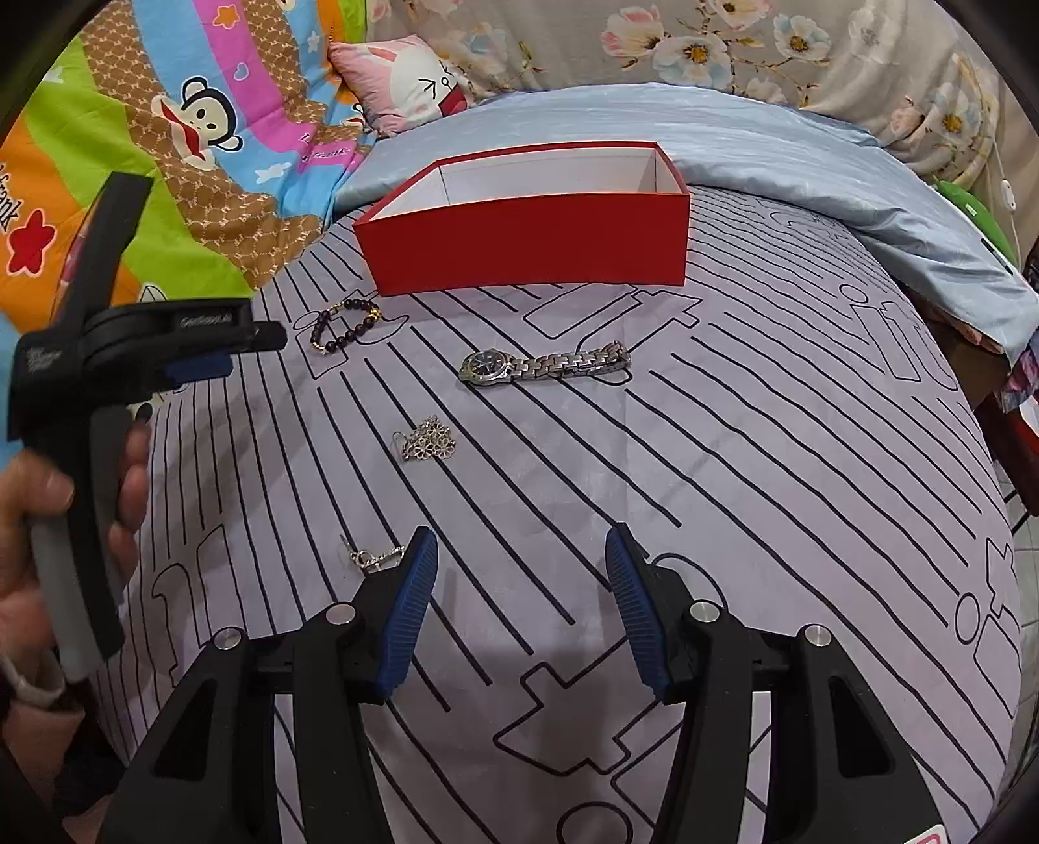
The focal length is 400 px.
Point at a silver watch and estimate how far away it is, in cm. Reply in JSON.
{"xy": [488, 367], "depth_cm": 21.2}
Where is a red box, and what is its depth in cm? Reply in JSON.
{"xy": [597, 209], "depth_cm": 20.8}
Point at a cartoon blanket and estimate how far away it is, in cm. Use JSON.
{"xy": [268, 139], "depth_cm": 46.4}
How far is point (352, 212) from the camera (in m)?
0.476
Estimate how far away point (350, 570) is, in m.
0.157
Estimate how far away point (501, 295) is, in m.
0.258
